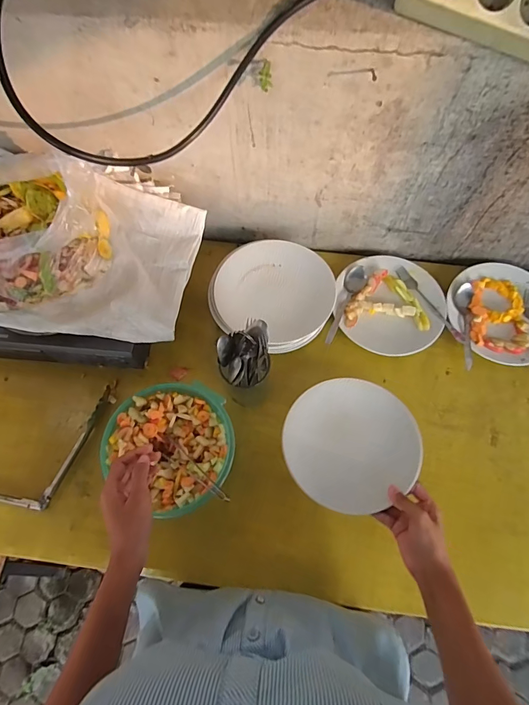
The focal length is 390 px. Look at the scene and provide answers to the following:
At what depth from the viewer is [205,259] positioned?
0.766m

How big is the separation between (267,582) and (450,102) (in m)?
0.689

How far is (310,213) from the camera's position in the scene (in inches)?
27.50

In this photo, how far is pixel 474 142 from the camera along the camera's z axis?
0.527m

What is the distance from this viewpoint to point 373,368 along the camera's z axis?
0.680m

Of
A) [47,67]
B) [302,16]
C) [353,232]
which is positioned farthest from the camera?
[353,232]

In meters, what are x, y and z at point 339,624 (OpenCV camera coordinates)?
(0.088, 0.315, 0.451)

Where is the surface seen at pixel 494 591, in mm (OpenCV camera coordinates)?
(325, 337, 550)

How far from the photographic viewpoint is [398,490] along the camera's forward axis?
546mm

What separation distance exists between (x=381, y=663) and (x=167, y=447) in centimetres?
38.6

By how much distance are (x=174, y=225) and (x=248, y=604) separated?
1.811 feet

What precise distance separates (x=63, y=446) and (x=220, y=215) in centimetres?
48.7

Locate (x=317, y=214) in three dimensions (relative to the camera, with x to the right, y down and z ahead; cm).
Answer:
(9.5, -24.8, 69.8)

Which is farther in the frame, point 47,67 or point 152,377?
point 152,377

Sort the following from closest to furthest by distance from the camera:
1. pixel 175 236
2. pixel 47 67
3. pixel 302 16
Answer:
pixel 302 16 < pixel 47 67 < pixel 175 236

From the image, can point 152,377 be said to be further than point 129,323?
Yes

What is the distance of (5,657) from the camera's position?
1.189 meters

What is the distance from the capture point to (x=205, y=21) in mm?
425

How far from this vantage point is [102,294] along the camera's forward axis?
605mm

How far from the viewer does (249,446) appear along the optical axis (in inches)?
25.41

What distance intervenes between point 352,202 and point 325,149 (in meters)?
0.123

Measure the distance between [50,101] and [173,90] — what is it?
0.569ft

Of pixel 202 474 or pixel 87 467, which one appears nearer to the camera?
pixel 202 474
